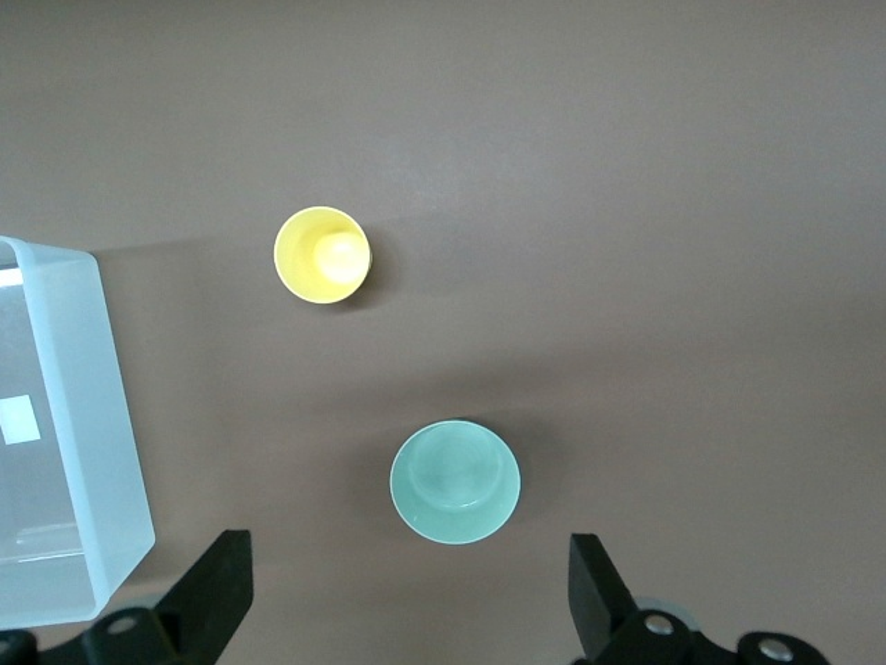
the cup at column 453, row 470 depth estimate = 53.9 cm
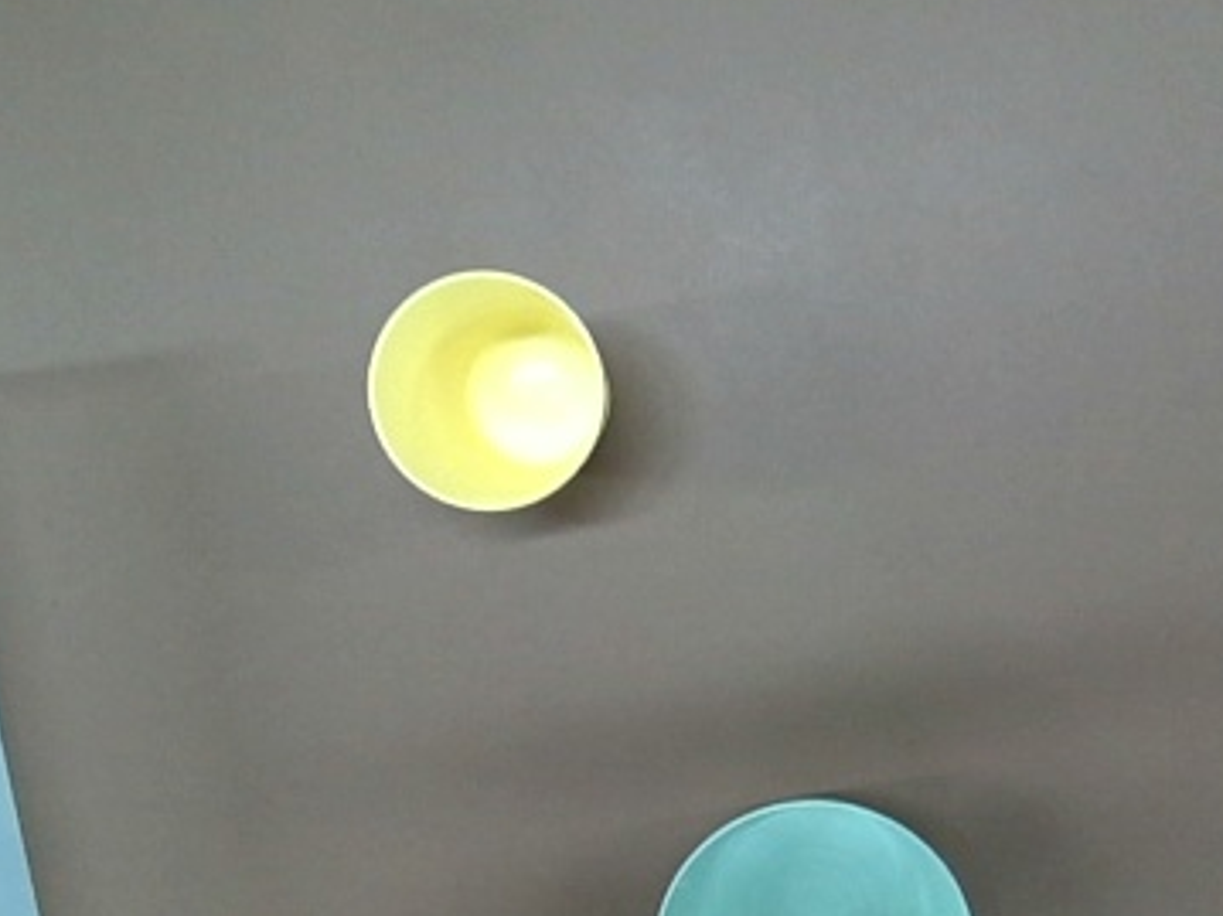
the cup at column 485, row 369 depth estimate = 48.5 cm
